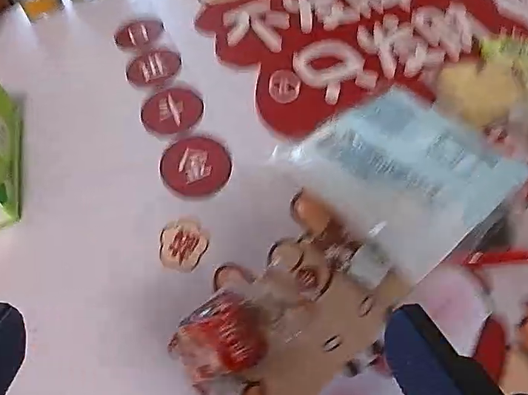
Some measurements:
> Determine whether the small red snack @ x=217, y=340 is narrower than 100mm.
yes
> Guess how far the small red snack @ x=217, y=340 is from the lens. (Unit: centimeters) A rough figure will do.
24cm
